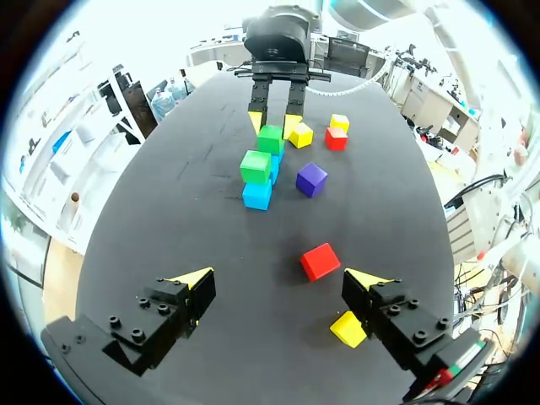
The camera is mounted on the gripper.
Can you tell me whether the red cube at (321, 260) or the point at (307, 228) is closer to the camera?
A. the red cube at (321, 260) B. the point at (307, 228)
A.
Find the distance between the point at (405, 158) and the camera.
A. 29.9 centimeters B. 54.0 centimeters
A.
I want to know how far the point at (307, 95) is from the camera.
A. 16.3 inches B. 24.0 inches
A.
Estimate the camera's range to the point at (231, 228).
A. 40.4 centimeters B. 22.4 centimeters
B.
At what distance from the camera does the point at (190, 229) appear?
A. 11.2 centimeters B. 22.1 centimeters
B.
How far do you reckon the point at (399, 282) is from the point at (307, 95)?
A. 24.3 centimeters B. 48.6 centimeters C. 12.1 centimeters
B.
